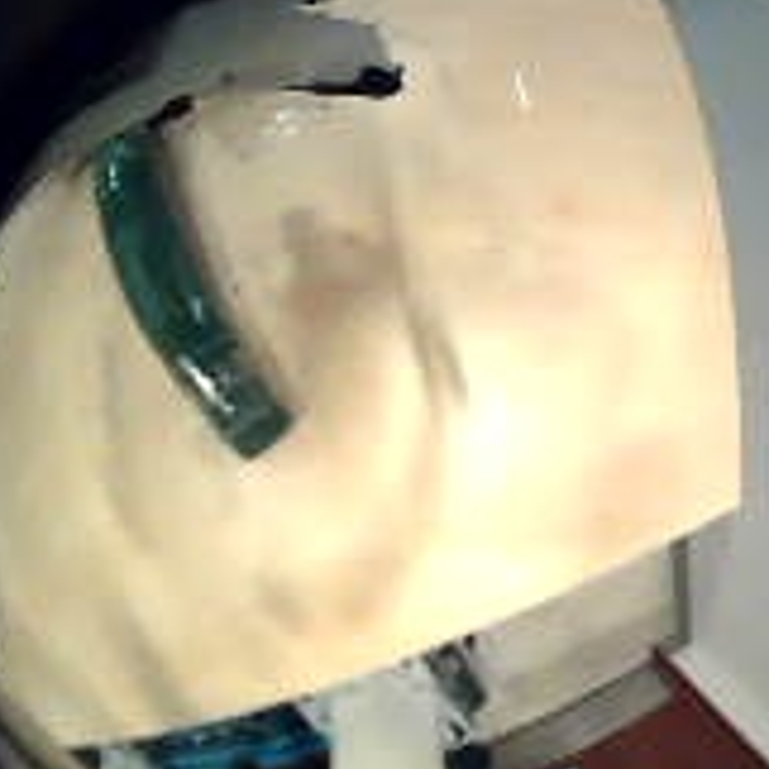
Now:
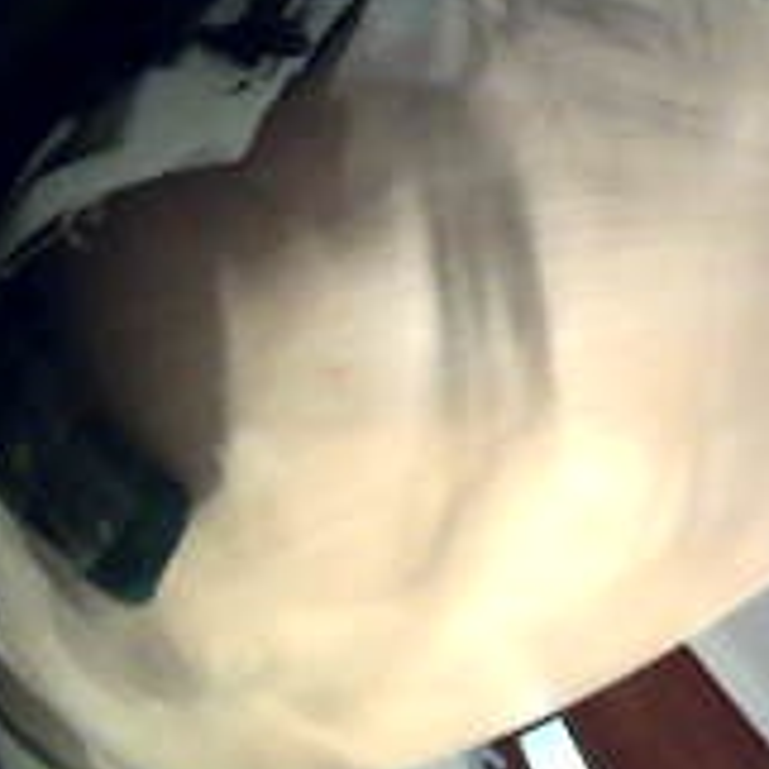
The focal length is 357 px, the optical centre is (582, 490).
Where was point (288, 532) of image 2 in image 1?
[335, 428]
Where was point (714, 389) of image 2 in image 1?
[530, 372]
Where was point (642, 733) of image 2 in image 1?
out of view
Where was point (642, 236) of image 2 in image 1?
[473, 309]
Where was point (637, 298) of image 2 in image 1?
[475, 334]
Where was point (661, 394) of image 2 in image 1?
[497, 375]
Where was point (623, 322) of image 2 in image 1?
[470, 344]
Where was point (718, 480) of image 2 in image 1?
[555, 426]
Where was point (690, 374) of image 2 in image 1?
[512, 365]
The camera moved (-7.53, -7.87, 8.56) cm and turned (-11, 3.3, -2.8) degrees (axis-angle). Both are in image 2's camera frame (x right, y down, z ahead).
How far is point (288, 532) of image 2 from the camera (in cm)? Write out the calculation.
Match in image 1: (335, 428)
Lens distortion: too large to triangulate
Depth by eye ≈ 6.3 cm
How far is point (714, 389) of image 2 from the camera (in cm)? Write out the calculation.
Match in image 1: (530, 372)
Lens distortion: small
With the camera's turn undone = (530, 372) rotated by (11, -3.3, 2.8) degrees = (511, 285)
Disparity in x = 511 - 714 = -203 px
Pixels from centre = 511 - 582 = -71 px
Depth = (focal length · move right - pixels from centre · move ahead) / disparity = (357 · (-7.53) - (-71) · 8.56) / (-203) = (-2688.21 - (-607.76)) / (-203) = -2080.45 / (-203) = 10.2 cm
